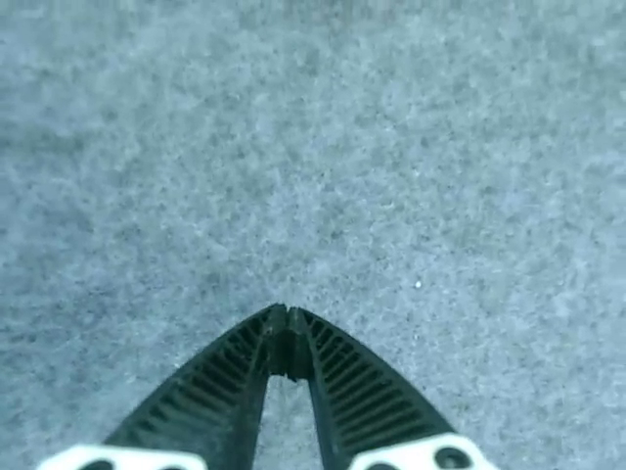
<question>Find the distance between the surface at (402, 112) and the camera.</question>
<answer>14.4 centimeters</answer>
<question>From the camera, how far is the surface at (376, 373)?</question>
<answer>10.1 centimeters</answer>
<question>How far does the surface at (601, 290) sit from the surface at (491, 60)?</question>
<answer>8.4 centimeters</answer>
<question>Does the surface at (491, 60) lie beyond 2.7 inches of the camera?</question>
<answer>Yes</answer>
